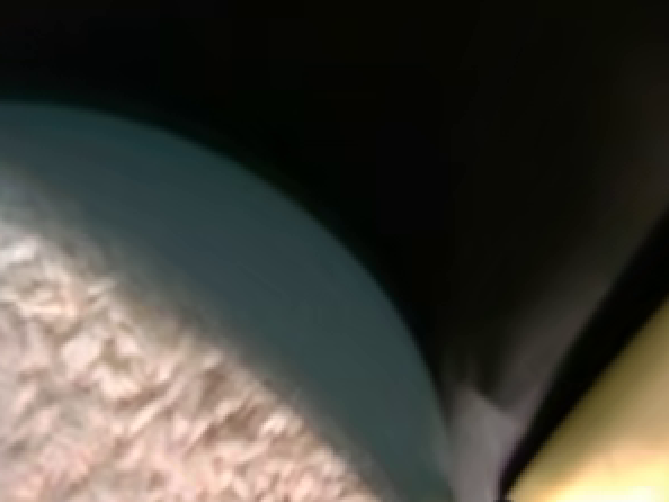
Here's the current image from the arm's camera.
Q: So how far away from us is the point at x=616, y=361 in this picture, in cm? Answer in JSON.
A: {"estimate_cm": 9.6}
Q: What's the distance from my viewpoint to the point at x=158, y=309, in cm? Answer in JSON.
A: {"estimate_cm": 10.1}
Q: How far is the point at x=667, y=453 from me, looking through this camera, in cm? Answer in JSON.
A: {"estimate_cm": 9.1}
Q: Give me the depth of the point at x=237, y=458. (Unit: cm) Answer in JSON.
A: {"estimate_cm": 10.4}
